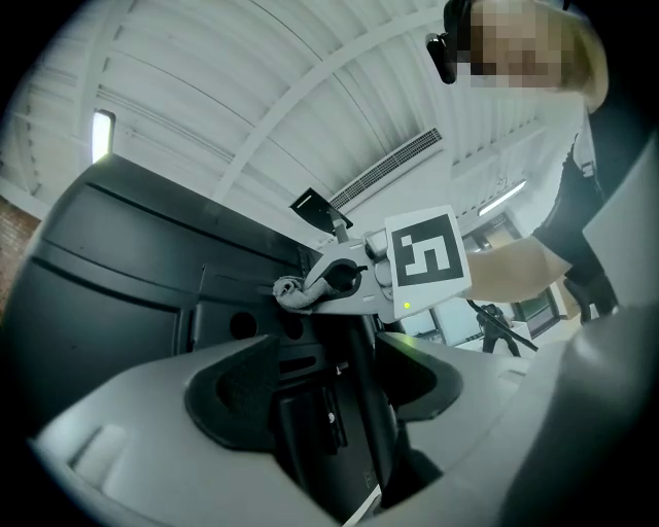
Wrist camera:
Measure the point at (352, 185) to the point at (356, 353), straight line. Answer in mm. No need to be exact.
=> 1539
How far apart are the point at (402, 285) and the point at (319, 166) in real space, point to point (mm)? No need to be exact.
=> 1636
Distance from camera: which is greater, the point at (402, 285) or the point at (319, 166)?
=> point at (319, 166)
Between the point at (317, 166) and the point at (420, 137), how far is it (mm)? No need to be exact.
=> 1019
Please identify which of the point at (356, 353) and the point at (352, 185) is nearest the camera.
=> point at (356, 353)
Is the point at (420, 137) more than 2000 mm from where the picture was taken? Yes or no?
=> No
